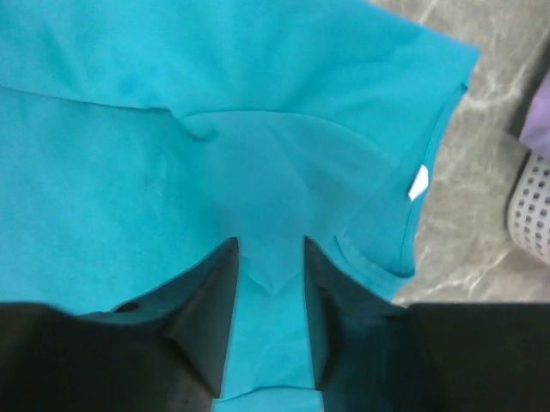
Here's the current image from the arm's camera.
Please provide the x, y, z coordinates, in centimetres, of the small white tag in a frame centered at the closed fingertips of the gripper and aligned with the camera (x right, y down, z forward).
(12.2, -3.5, 13.2)
